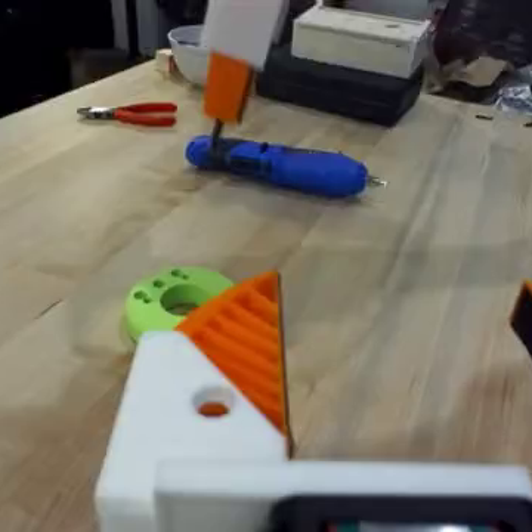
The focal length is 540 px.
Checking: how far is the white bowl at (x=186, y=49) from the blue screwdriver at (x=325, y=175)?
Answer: The distance is about 0.357 metres.
